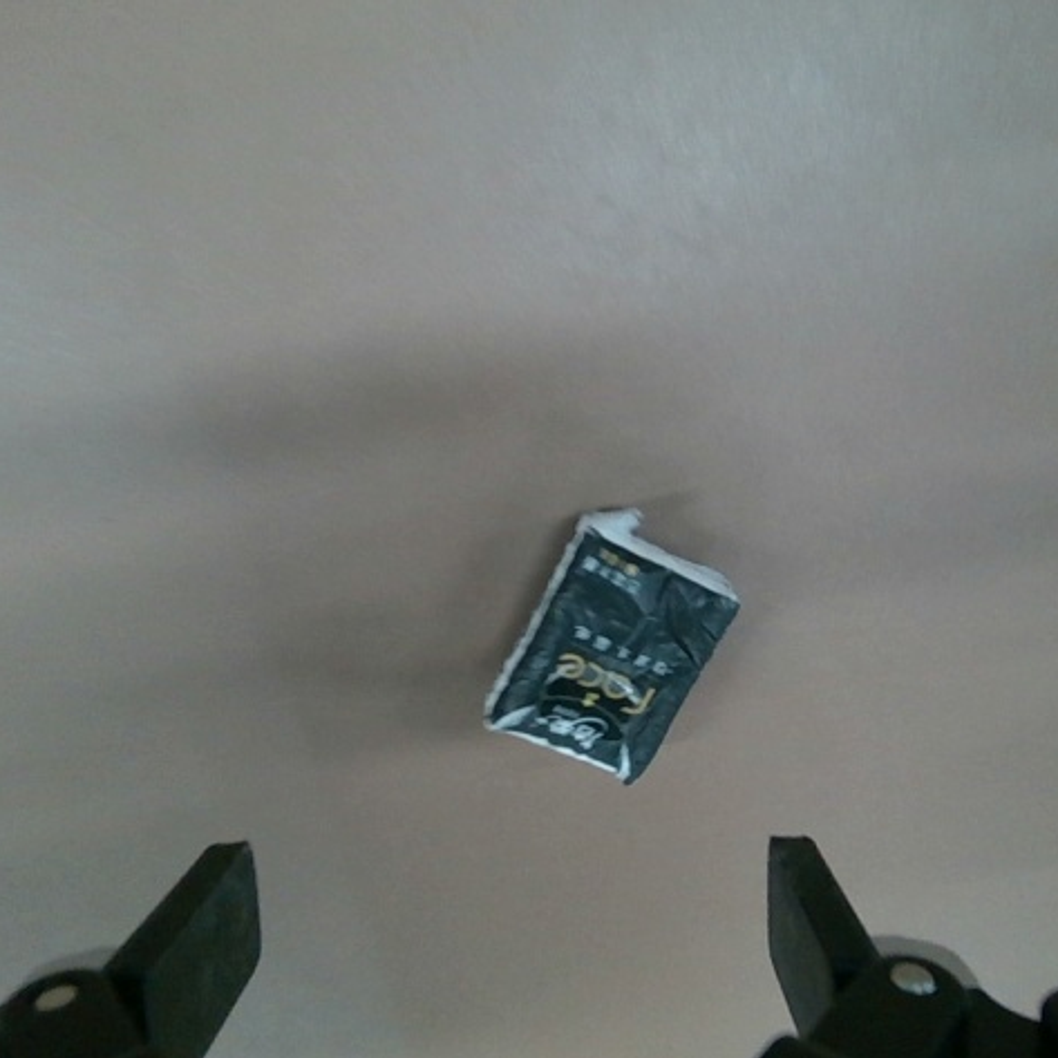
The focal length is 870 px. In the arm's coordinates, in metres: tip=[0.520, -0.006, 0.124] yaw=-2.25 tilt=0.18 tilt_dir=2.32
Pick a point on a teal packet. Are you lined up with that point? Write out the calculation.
Teal packet: pixel (634, 616)
Going straight down, the gripper lands at: (541, 632)
Offset right in the picture ≈ 0.028 m
Offset up in the picture ≈ 0.005 m
Picture right, in the arm's axes = (cos(yaw), sin(yaw)) = (cos(-2.25), sin(-2.25)) = (-0.628, -0.778)
Picture up, in the arm's axes = (-sin(yaw), cos(yaw)) = (0.778, -0.628)
Move = offset right × picture right + offset up × picture up = 0.028 × (-0.628, -0.778) + 0.005 × (0.778, -0.628) = (-0.014, -0.025) m
Target = tip + move = (0.520, -0.006) + (-0.014, -0.025) = (0.506, -0.031) m
Length of the move = √((-0.014)² + (-0.025)²) = 0.029 m
Lined up (within 0.02 m)? 0.029 ≥ 0.02, so no
